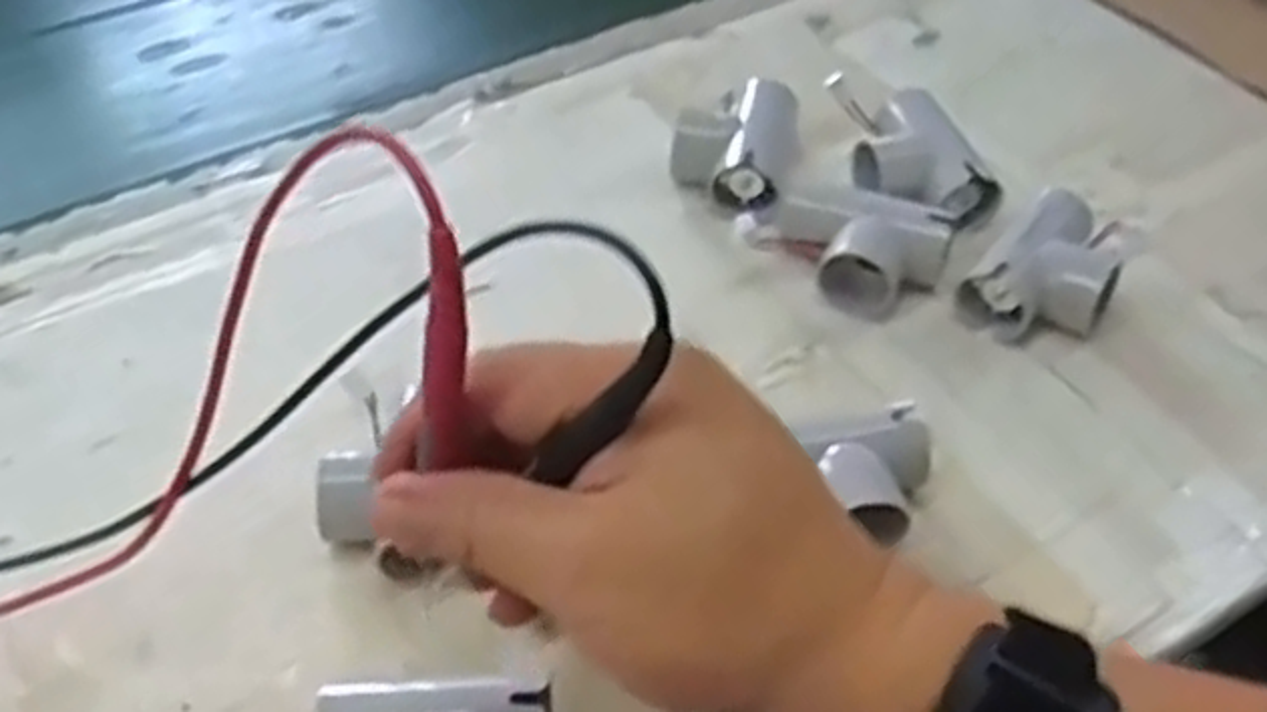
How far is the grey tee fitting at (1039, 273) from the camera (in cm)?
55.1
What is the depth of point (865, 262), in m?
0.55
